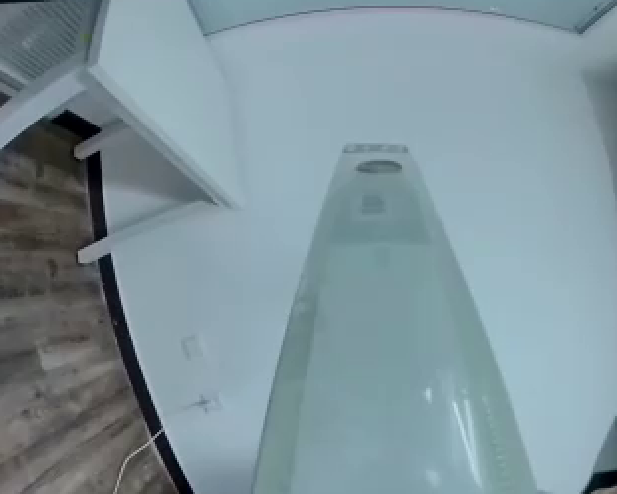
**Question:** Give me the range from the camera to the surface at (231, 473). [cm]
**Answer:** It's about 114.6 centimetres away.

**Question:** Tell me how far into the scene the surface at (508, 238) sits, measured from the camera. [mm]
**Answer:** 1151 millimetres or so.

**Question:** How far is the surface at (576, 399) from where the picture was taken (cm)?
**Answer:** 98.1 centimetres from the camera.

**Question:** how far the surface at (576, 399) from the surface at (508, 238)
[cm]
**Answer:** About 95.4 centimetres, straight-line.

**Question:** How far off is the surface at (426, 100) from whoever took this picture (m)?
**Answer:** Approximately 1.278 metres.

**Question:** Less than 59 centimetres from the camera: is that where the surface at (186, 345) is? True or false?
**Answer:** false

